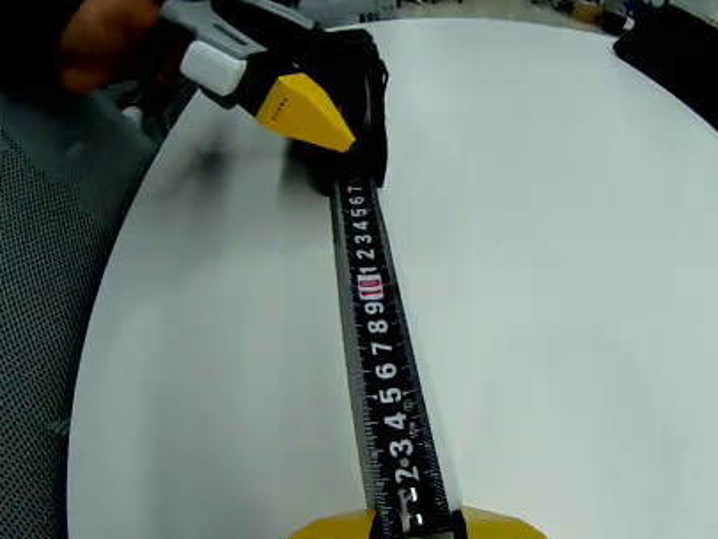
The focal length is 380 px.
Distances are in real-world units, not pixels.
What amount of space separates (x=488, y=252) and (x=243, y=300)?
0.403 ft

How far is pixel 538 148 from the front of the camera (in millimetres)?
233

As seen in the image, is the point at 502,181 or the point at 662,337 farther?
the point at 502,181

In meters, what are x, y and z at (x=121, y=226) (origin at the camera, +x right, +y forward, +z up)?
(-0.195, 0.265, 0.044)

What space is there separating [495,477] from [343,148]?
0.16 meters

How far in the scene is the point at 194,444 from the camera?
5.42 inches

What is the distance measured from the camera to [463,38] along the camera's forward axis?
403 mm

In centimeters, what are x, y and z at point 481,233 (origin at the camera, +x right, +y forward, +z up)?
(6.2, 18.7, 2.0)

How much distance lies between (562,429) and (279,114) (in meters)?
0.19

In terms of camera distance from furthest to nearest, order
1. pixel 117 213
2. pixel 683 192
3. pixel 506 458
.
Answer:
pixel 117 213
pixel 683 192
pixel 506 458

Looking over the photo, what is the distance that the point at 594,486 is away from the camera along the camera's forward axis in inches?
4.07

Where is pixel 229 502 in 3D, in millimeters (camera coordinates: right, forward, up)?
(-54, 121, -88)

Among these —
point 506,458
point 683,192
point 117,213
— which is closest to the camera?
point 506,458

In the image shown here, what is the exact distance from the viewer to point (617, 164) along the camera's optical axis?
220mm

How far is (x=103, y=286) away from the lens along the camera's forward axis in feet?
0.69

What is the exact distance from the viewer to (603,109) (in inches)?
10.81

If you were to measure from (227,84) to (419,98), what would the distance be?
176 mm

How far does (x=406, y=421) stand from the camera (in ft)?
0.40

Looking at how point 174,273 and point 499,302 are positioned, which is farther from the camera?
point 174,273

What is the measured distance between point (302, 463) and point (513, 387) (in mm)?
88

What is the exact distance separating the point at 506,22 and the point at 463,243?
50.7 centimetres

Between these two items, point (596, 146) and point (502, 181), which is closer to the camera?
point (502, 181)

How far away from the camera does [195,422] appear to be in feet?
0.47
